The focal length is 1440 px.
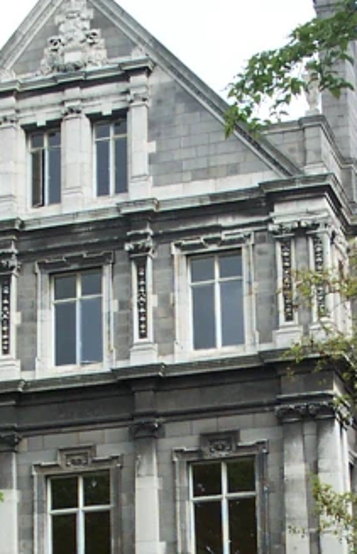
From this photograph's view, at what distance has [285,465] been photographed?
28171mm

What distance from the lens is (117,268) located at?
3076cm

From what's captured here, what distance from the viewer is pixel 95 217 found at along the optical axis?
31074 millimetres

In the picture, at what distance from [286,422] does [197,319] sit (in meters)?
3.28

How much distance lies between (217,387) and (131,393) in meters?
1.83

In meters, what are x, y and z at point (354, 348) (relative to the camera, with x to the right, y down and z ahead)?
(2.50, 1.01, 20.49)

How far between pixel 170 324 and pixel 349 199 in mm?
5184

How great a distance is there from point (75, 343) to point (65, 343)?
9.6 inches

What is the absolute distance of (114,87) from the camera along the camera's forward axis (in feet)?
106

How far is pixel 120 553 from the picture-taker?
94.5 feet

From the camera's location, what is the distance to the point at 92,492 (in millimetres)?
29711

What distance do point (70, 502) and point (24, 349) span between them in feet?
11.3

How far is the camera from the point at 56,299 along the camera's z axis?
31399 millimetres

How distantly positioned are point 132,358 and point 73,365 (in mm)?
1619

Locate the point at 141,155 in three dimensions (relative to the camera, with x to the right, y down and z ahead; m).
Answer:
(-0.79, -2.58, 31.35)

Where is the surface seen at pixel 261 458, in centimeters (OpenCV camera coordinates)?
(165, 360, 2858)

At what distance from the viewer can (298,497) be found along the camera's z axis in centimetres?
2774

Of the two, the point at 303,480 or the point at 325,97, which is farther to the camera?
the point at 325,97

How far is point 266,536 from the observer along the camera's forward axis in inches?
1103
